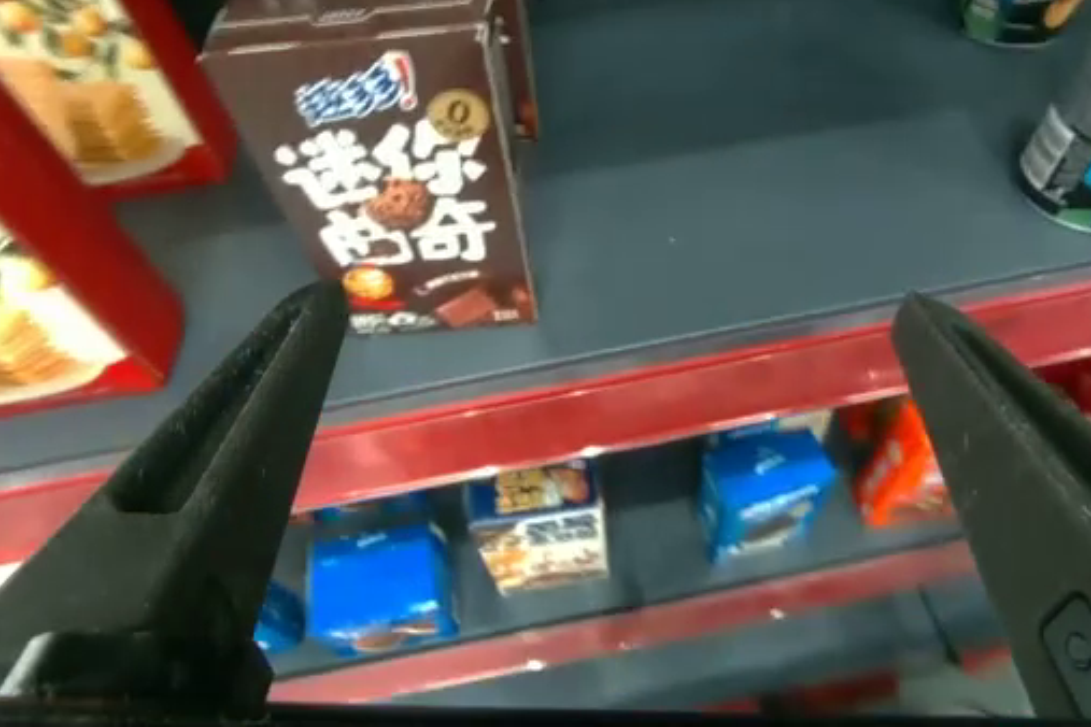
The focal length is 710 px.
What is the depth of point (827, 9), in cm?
45.3
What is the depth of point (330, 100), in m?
0.222
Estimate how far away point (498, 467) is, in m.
0.321
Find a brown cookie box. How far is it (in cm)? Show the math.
Location: (403, 158)
Edge pixels: (250, 148), (508, 135)
Size in the image = sqrt((508 - 250)^2 + (148 - 135)^2) = 258 px
Actual size ≈ 8.6 cm
Distance from the camera = focal length * actual size / size in the image = 710 * 8.6 / 258 = 23.7 cm
